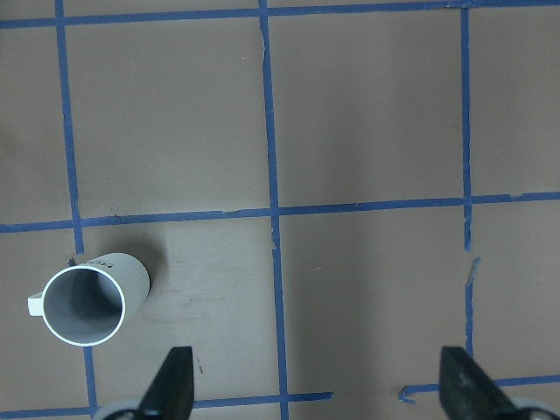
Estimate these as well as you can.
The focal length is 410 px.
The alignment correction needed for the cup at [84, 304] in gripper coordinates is 24.5 centimetres left and 8.5 centimetres down.
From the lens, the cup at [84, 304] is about 47.2 centimetres away.
